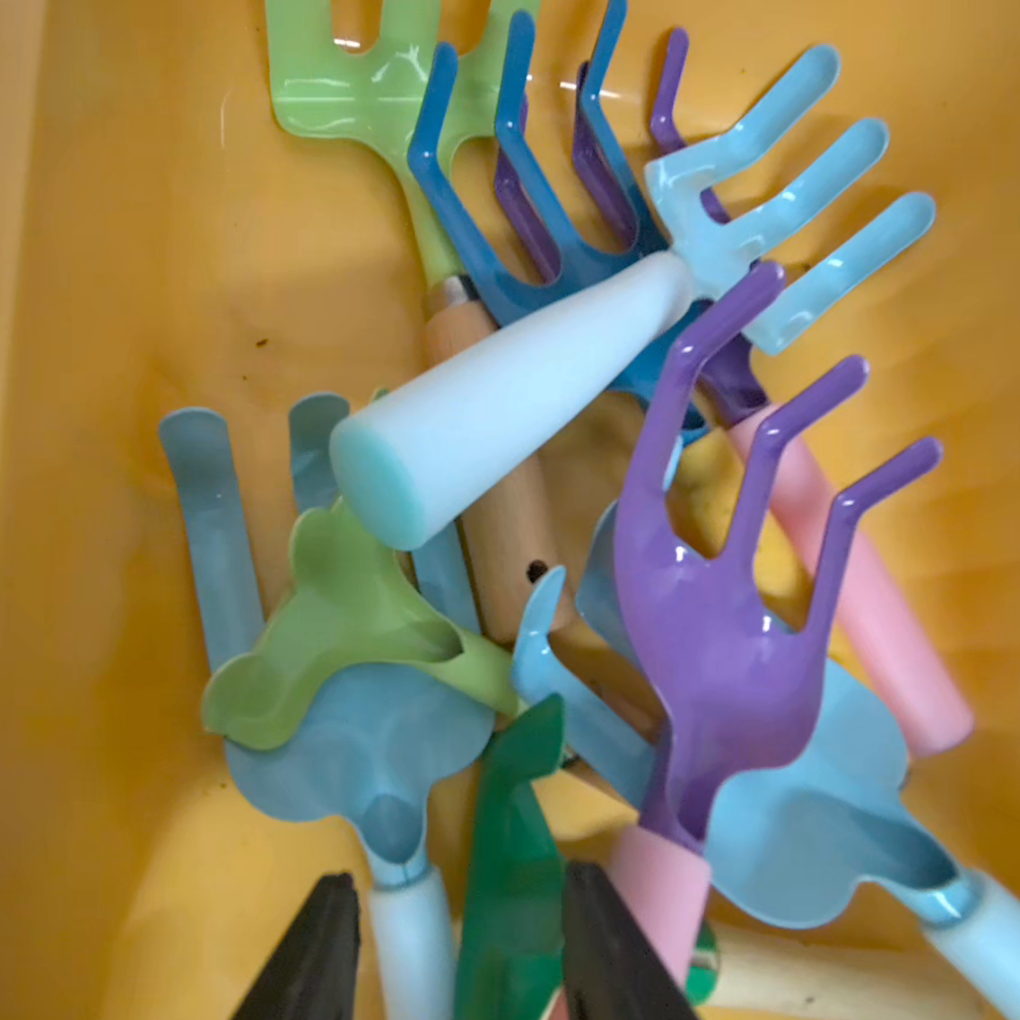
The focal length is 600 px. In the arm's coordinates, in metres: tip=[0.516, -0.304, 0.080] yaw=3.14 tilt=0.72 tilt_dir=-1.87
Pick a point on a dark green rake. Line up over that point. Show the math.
Dark green rake: at (508, 884)
Where the gripper would land: (422, 844)
Error right in the image ≈ 0.017 m
Error up in the image ≈ -0.008 m
Image right, in the arm's axes = (cos(yaw), sin(yaw)) = (cos(3.14), sin(3.14)) = (-1.000, 0.002)
Image up, in the arm's axes = (-sin(yaw), cos(yaw)) = (-0.002, -1.000)
Move = error right * image right + error up * image up = 0.017 * (-1.000, 0.002) + (-0.008) * (-0.002, -1.000) = (-0.017, 0.008) m
Target = tip + move = (0.516, -0.304) + (-0.017, 0.008) = (0.499, -0.296) m
Distance to move = sqrt((-0.017)^2 + 0.008^2) = 0.019 m
Already lined up (within 0.02 m)? 0.019 < 0.02, so yes
